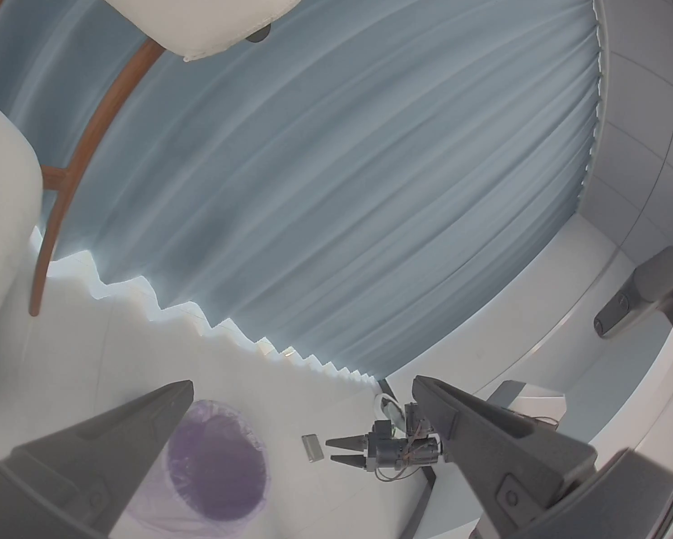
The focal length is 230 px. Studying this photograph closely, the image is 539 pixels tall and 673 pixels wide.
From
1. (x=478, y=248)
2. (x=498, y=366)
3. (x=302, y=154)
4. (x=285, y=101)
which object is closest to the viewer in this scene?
(x=285, y=101)

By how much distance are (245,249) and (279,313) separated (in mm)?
324

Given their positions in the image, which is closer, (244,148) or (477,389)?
(244,148)

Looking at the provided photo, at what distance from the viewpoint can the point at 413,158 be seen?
0.691m

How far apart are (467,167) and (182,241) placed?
40.46 inches

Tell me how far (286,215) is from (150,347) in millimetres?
570

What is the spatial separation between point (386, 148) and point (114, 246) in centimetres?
80.8

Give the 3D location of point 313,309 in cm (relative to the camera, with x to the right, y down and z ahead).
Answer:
(-9.8, 17.5, 101.8)

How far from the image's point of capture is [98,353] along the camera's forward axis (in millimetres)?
374

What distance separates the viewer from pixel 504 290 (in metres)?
2.024

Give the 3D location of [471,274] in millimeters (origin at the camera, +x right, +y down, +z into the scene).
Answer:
(876, 31, 1436)

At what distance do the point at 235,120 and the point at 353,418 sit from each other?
5.234 ft

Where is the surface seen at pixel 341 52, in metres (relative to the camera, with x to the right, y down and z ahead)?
(0.029, -0.475, 0.404)

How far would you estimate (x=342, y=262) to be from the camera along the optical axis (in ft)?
2.905

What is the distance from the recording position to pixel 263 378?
35.64 inches

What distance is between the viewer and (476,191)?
0.930 metres

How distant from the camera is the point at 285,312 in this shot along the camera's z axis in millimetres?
918

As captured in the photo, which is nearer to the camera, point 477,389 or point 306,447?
point 306,447

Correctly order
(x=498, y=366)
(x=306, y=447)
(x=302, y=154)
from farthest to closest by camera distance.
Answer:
1. (x=498, y=366)
2. (x=306, y=447)
3. (x=302, y=154)

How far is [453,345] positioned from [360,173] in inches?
78.48

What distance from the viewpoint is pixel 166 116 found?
360 millimetres

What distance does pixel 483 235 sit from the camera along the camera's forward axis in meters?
1.194

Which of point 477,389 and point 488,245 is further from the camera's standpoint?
point 477,389
